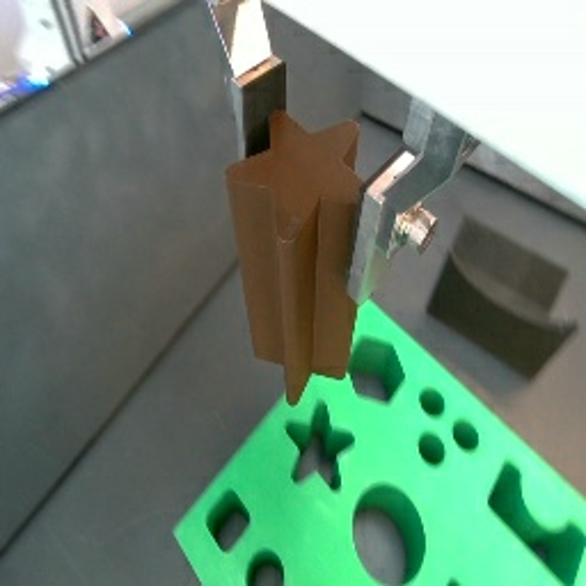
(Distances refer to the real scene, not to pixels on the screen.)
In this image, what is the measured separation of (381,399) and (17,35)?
0.636 m

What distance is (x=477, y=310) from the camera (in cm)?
36.8

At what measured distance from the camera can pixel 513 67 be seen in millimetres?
62

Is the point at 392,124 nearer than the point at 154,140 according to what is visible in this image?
No

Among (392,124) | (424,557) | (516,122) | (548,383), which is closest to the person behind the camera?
(516,122)

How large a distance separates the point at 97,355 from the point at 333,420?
0.224m

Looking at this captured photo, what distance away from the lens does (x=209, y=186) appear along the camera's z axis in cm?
41.6

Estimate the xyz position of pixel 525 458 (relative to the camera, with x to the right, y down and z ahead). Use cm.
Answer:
(19.2, 9.8, 28.4)

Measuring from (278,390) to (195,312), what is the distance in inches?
4.68

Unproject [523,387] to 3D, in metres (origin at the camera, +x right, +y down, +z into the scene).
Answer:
(0.246, 0.072, 0.368)

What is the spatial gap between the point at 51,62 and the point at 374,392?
530 mm

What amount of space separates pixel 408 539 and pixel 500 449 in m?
0.092

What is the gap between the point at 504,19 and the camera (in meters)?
0.062

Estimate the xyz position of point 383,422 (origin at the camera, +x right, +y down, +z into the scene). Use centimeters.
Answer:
(8.1, 7.9, 29.8)

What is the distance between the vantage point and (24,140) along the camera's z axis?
306mm

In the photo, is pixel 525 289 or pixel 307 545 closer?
pixel 307 545

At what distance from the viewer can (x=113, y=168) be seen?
351mm

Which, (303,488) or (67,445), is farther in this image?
(67,445)

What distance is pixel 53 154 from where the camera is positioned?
1.048 ft

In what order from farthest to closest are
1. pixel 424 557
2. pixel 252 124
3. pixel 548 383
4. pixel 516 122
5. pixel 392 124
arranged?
1. pixel 392 124
2. pixel 548 383
3. pixel 424 557
4. pixel 252 124
5. pixel 516 122

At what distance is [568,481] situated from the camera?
1.067 feet

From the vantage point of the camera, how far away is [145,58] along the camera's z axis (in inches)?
14.74

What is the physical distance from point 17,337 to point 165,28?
27.9cm
